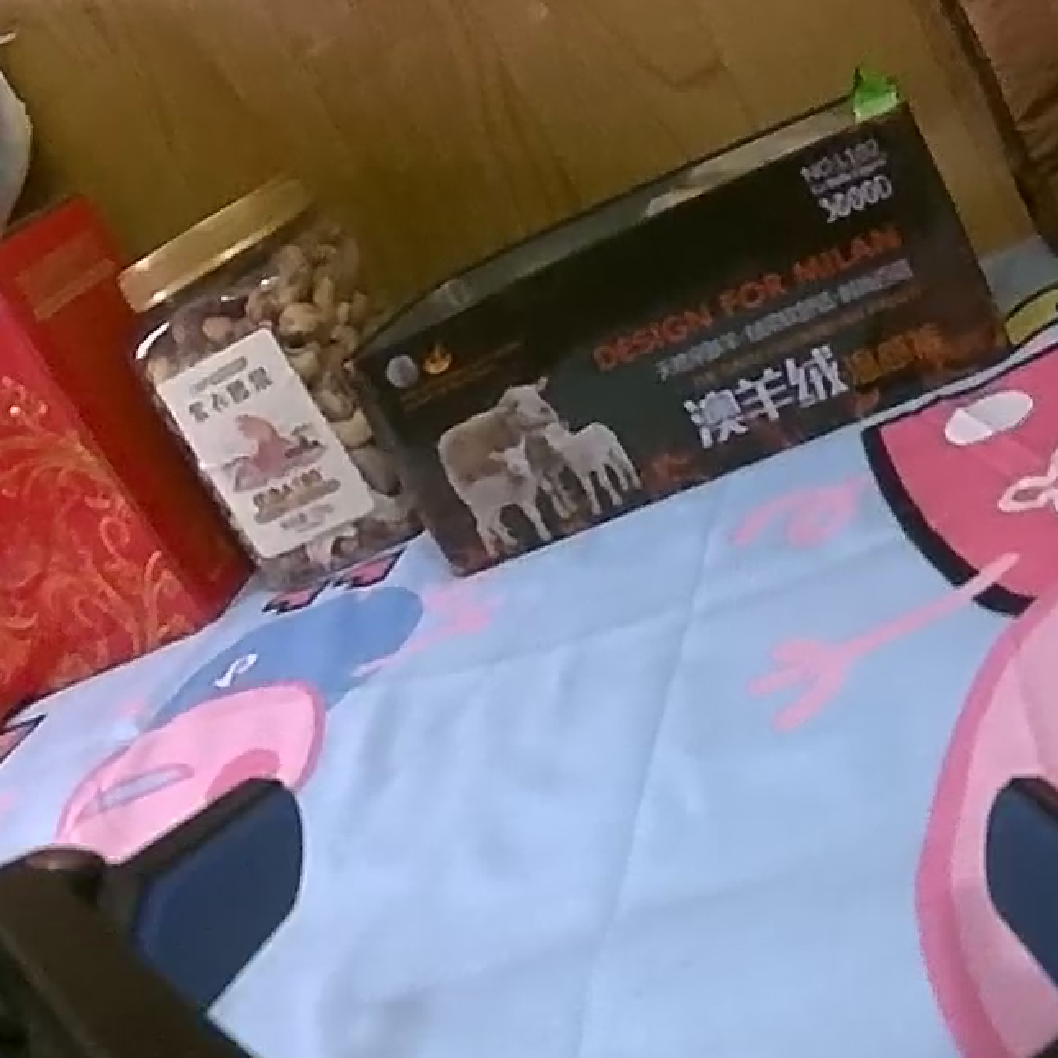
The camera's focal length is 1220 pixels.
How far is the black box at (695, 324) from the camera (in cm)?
38.6
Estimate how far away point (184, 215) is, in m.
0.57
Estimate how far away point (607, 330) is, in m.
0.37
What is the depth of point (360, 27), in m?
0.52
